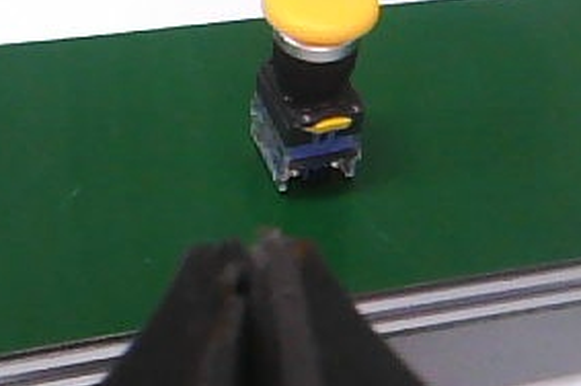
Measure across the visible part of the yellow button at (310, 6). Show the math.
Actual size ≈ 3.6 cm
Edge pixels: (263, 6), (378, 6)
Size in the image = 378 − 263 = 115 px
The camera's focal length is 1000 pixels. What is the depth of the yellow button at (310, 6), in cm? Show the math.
Distance from the camera = focal length × actual size / size in the image = 1000 × 3.6 / 115 = 31.3 cm
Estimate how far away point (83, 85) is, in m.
0.397
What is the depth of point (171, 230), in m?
0.343
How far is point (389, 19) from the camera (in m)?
0.440
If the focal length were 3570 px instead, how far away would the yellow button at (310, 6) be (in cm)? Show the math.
Distance from the camera = focal length × actual size / size in the image = 3570 × 3.6 / 115 = 111.8 cm
